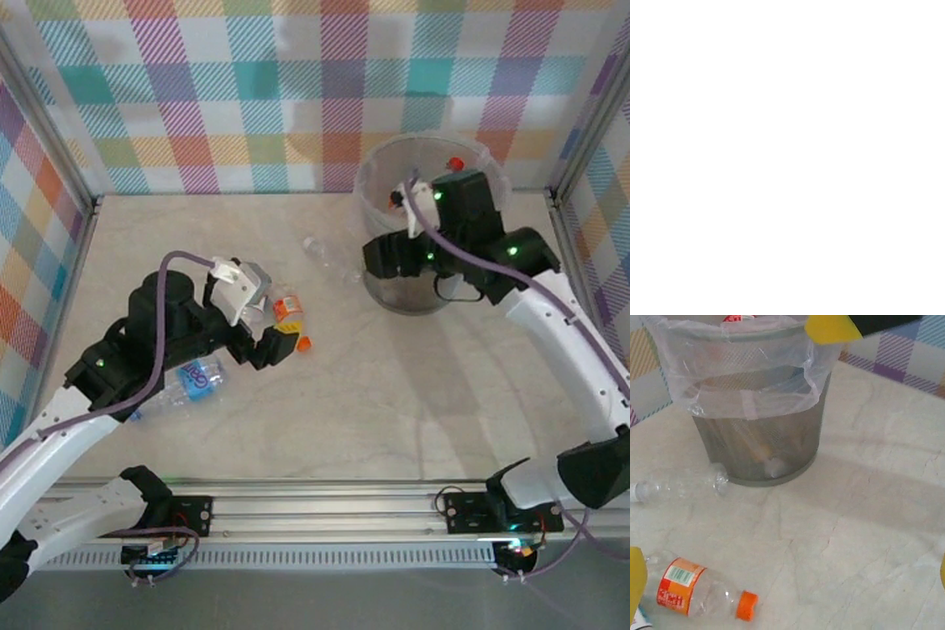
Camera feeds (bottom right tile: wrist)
The orange-cap bottle at (701,596) is on the left or the right of the end effector?
Options: right | left
-> left
The round grey bin at (758,441) is on the left or the right of the end effector?
Options: right | left
-> left
The red-capped bottle at (738,315) is on the left or the right of the end effector?
Options: left | right
-> left
How far up or down in the gripper frame must the TCP shift to be aligned with the orange-cap bottle at (701,596)?
Options: 227 millimeters down | 227 millimeters up
-> 227 millimeters down
